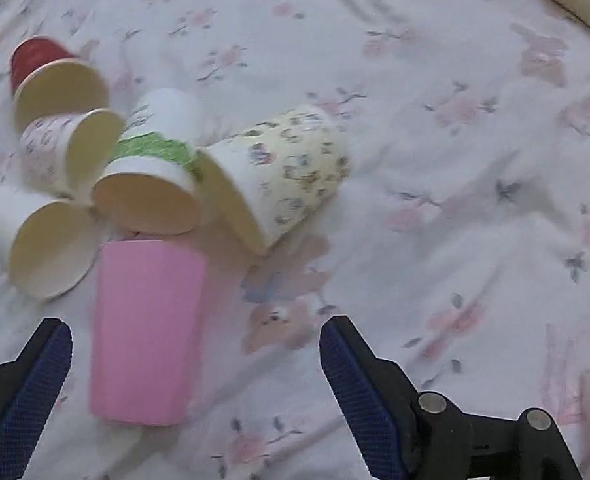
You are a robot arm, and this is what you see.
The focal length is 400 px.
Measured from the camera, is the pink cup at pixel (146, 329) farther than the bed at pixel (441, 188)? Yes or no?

No

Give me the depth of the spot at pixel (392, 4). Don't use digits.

Twelve inches

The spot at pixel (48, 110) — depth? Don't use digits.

Ten inches

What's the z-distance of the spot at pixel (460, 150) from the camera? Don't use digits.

Ten inches

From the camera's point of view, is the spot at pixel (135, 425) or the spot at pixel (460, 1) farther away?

The spot at pixel (460, 1)

